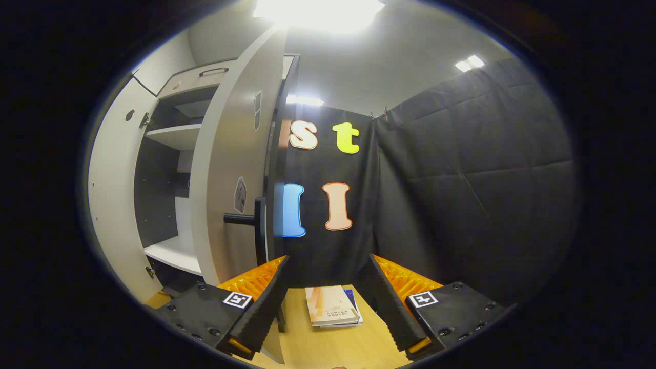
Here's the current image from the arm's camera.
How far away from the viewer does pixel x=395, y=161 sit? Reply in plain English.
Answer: Seen from the camera, pixel x=395, y=161 lies at a depth of 0.942 m.
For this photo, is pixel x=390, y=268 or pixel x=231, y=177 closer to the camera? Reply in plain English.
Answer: Between pixel x=390, y=268 and pixel x=231, y=177, the one closer to the camera is pixel x=390, y=268.
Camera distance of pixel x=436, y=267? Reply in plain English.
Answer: Seen from the camera, pixel x=436, y=267 lies at a depth of 0.578 m.
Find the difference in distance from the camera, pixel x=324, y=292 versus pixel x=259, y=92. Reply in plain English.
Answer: Subtracting the depth of pixel x=259, y=92 from that of pixel x=324, y=292 gives 0.422 m.
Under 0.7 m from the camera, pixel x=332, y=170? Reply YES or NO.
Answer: NO
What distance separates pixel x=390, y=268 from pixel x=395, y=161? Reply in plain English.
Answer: The distance from pixel x=390, y=268 to pixel x=395, y=161 is 0.943 m.
